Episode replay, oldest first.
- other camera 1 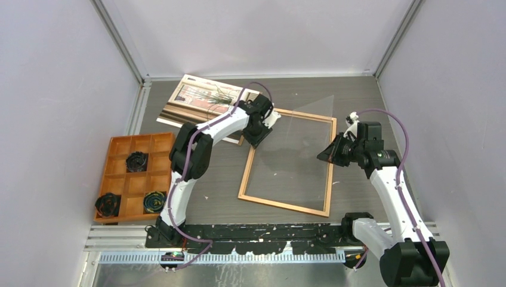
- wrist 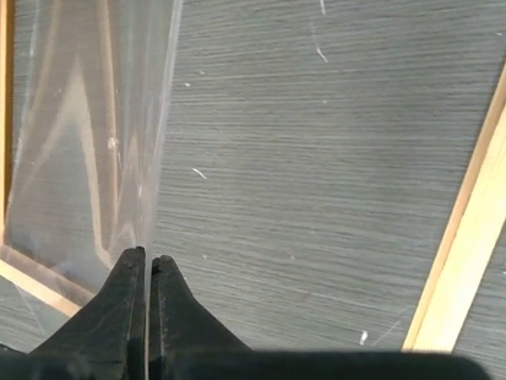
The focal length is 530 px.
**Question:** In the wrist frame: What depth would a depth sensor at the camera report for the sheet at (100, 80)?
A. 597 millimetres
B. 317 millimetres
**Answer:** B

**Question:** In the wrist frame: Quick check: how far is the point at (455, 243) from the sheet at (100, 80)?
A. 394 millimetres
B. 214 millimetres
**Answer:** B

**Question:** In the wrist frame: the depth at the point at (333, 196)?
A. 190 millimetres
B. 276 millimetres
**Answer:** B

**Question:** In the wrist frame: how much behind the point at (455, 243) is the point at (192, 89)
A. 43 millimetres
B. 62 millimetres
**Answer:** A

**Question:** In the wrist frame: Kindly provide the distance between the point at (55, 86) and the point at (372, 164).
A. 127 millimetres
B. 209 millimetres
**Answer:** B

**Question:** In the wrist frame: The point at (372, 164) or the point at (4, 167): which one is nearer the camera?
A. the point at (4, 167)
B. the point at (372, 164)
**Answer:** B

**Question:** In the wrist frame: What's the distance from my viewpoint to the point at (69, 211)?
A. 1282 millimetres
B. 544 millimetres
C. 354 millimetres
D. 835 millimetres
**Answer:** C

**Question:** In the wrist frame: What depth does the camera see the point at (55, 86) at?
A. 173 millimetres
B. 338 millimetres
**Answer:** B

